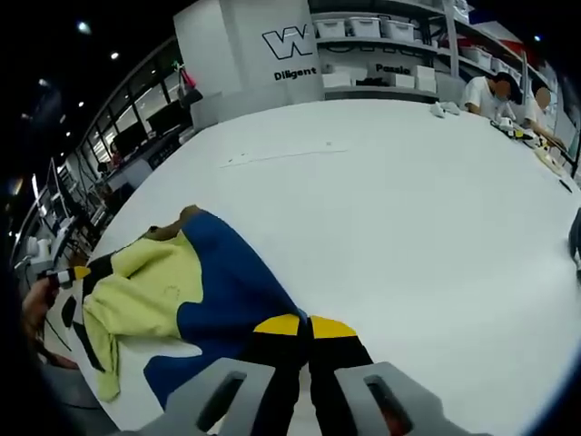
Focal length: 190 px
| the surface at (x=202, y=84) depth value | 168 cm |
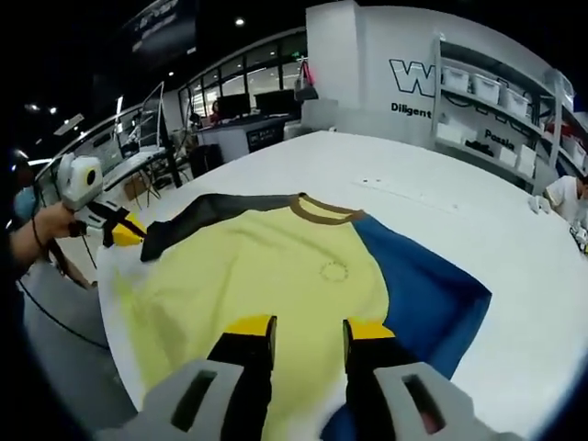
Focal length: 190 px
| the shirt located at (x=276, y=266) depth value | 24 cm |
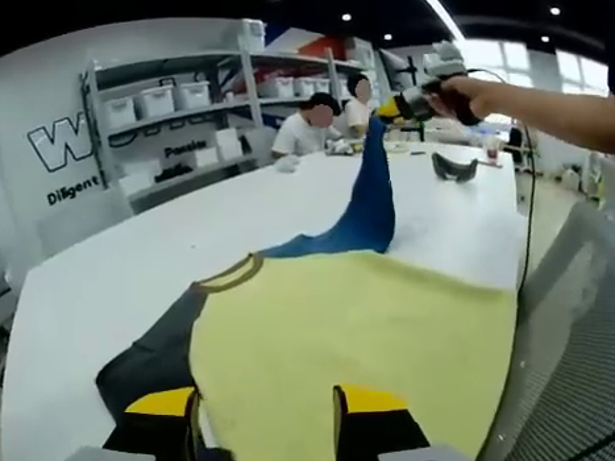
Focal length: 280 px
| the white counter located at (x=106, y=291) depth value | 43 cm |
